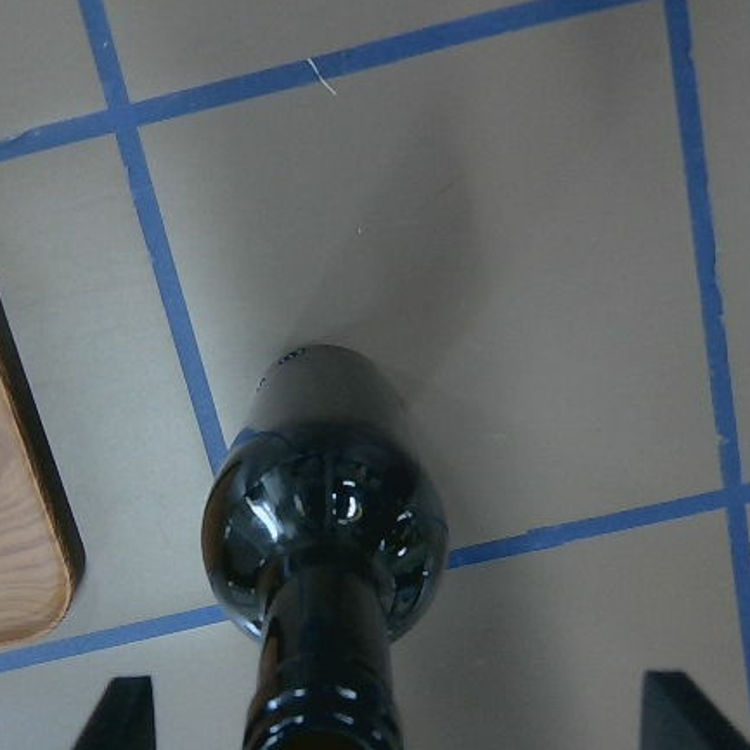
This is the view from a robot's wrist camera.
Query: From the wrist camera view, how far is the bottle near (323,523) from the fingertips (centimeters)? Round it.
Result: 5 cm
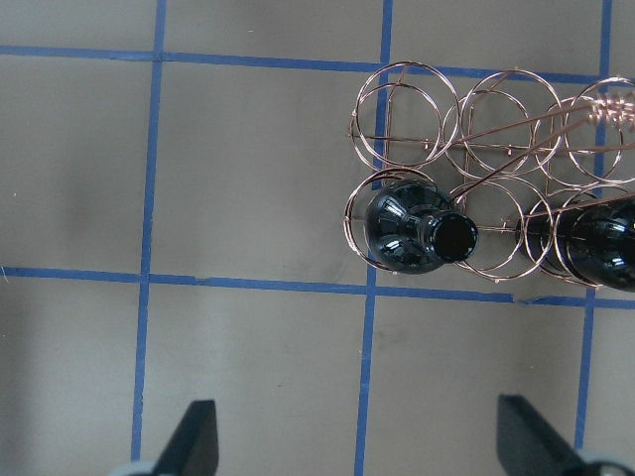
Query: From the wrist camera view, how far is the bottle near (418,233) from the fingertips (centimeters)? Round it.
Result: 13 cm
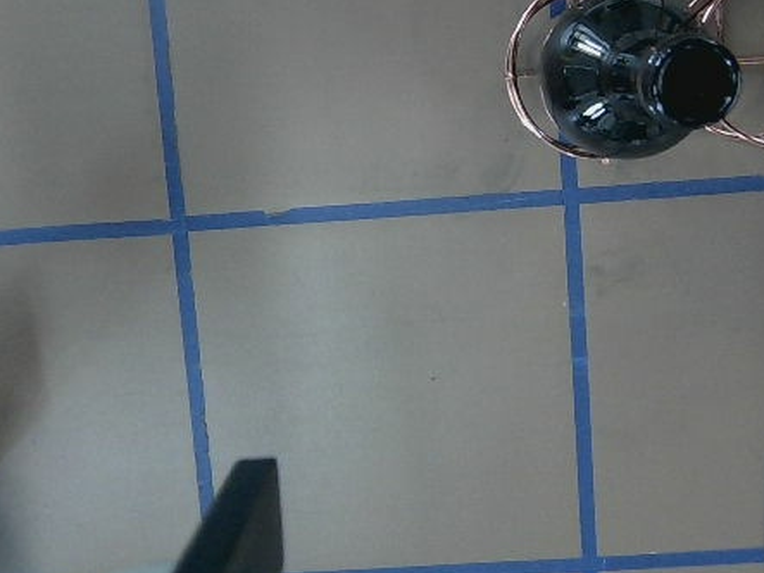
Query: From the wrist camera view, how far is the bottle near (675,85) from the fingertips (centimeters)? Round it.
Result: 12 cm
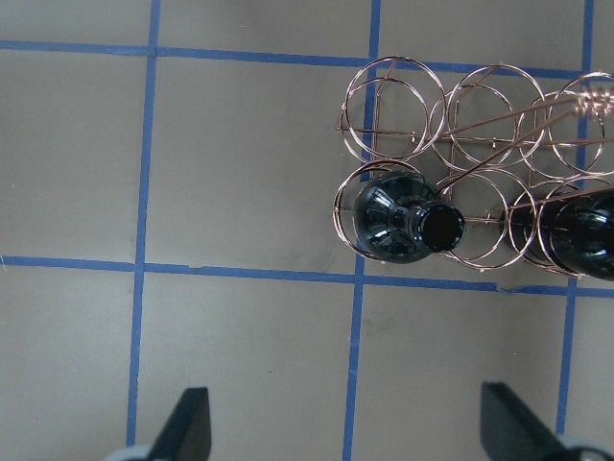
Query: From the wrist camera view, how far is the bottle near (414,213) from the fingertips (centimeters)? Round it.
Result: 12 cm
